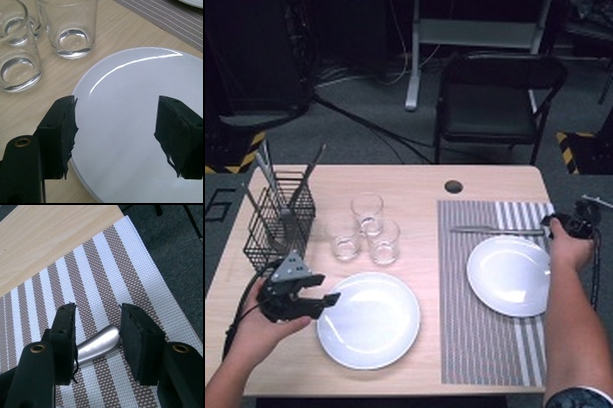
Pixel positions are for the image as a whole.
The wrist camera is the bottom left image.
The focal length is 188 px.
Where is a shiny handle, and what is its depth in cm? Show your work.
Pixel: (99, 340)
Edges: (92, 336), (103, 354)
Span in the image = √((103 - 92)² + (354 - 336)²) = 21 px
Actual span ≈ 1.5 cm
Distance = focal length × actual span / span in the image = 188 × 1.5 / 21 = 13.4 cm
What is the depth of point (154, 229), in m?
0.87
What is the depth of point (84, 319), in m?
0.16
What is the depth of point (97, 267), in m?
0.17
